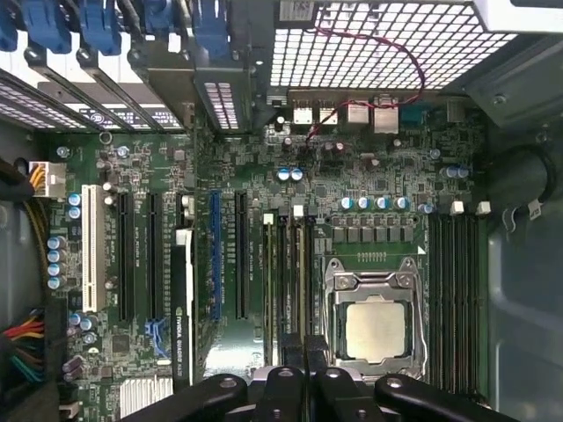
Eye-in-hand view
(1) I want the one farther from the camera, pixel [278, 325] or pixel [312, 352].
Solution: Pixel [278, 325].
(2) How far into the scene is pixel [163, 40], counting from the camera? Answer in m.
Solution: 0.141 metres.
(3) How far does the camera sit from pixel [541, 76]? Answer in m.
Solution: 0.167 metres.
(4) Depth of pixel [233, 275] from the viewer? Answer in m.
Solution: 0.252 metres.
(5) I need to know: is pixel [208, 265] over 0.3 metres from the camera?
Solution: No.
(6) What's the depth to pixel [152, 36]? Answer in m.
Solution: 0.141 metres.
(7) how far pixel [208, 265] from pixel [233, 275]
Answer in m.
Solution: 0.040 metres.
